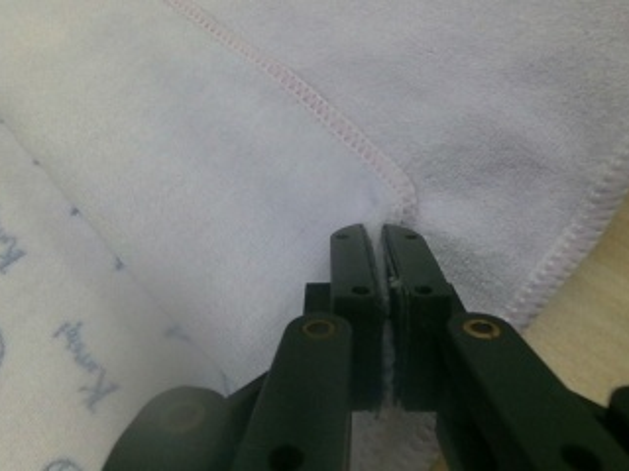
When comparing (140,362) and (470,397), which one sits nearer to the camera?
(470,397)

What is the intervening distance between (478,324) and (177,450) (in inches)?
1.90

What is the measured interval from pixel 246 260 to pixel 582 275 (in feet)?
0.280

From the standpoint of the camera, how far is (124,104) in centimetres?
16.6

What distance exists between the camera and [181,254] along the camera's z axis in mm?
127

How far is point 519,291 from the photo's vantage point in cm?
9.0

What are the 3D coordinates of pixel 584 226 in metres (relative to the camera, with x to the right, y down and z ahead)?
(0.060, -0.002, 0.091)

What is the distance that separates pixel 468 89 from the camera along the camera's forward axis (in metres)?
0.120

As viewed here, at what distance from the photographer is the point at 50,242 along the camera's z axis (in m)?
0.141

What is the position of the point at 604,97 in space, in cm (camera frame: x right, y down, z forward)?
(7.2, -3.4, 10.1)

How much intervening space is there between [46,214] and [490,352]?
0.147 m

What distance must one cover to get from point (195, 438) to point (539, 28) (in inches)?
5.23

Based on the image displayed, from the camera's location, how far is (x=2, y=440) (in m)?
0.105

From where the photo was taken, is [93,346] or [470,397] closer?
[470,397]

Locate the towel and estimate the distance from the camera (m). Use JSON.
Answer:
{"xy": [215, 148], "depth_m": 0.146}

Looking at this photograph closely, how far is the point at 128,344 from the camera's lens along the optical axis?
113mm

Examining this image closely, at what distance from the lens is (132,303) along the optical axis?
122mm

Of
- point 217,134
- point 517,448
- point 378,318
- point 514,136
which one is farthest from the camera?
point 217,134
